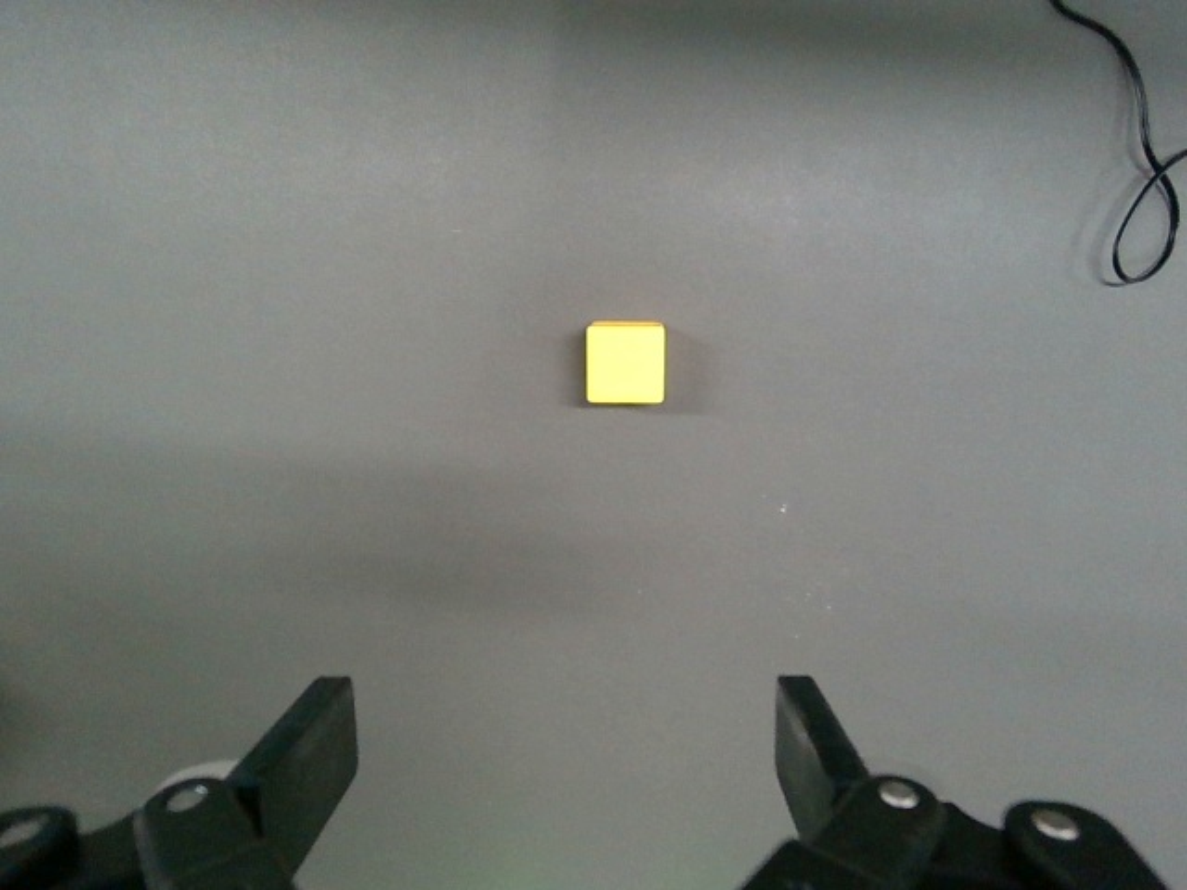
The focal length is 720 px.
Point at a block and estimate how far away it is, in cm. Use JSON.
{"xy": [625, 364], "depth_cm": 46.5}
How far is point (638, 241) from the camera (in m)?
0.501
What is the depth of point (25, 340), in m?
0.538
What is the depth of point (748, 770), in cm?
59.0
